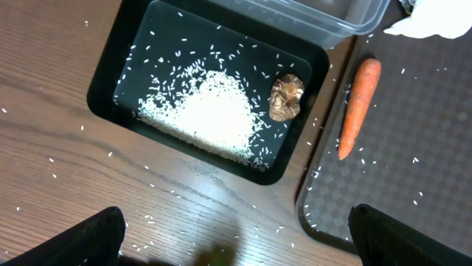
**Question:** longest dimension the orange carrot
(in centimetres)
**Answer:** approximately 13.4cm

